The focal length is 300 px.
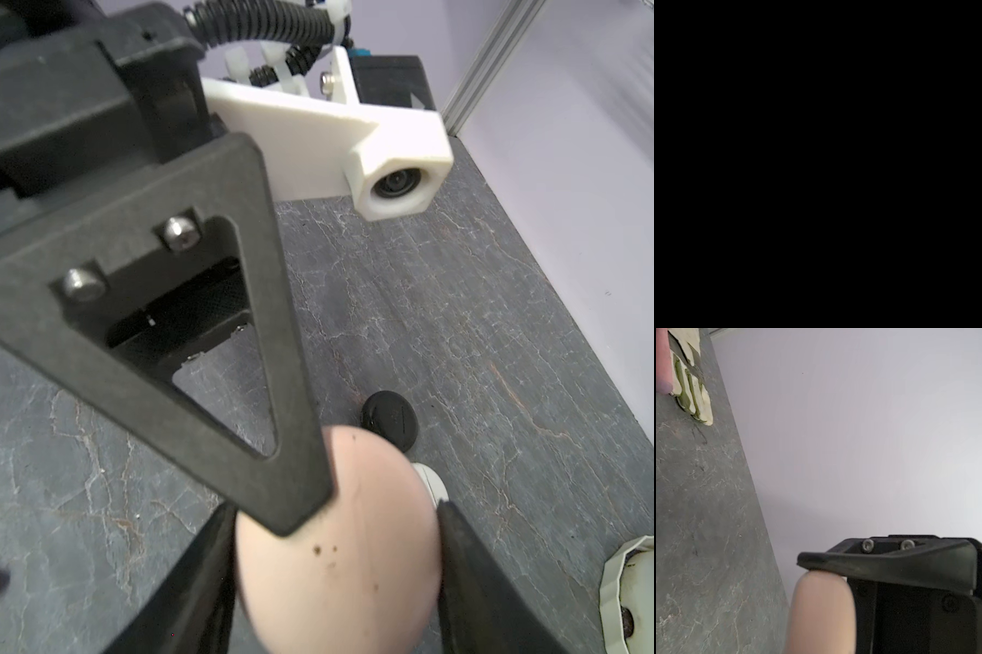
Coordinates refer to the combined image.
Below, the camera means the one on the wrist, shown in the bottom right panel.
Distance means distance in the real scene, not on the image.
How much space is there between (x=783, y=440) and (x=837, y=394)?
171 mm

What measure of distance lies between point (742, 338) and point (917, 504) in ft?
1.938

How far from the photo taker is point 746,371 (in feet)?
2.544

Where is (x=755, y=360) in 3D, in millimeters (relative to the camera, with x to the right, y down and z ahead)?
(-169, -312, 776)

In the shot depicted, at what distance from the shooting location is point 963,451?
0.756 m

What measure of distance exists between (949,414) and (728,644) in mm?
674

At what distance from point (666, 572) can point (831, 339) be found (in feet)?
2.191

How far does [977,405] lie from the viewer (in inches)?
29.71

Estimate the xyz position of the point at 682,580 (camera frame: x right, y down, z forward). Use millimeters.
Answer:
(-156, 95, 317)

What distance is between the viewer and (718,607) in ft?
1.231

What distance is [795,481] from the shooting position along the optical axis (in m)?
0.771

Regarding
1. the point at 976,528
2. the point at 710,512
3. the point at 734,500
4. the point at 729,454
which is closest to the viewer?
the point at 710,512

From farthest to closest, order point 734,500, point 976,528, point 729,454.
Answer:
point 976,528
point 729,454
point 734,500

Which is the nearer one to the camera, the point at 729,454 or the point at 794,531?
the point at 729,454

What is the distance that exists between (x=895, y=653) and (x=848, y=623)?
0.212ft

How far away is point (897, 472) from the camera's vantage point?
30.08 inches

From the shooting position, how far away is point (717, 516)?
18.14 inches

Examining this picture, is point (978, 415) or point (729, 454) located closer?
point (729, 454)

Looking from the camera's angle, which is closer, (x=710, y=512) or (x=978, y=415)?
(x=710, y=512)

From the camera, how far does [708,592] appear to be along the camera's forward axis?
14.27 inches

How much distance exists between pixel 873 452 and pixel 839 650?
0.711m

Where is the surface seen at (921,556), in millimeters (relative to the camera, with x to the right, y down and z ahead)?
(37, 23, 113)

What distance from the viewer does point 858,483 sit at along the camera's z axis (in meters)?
0.768
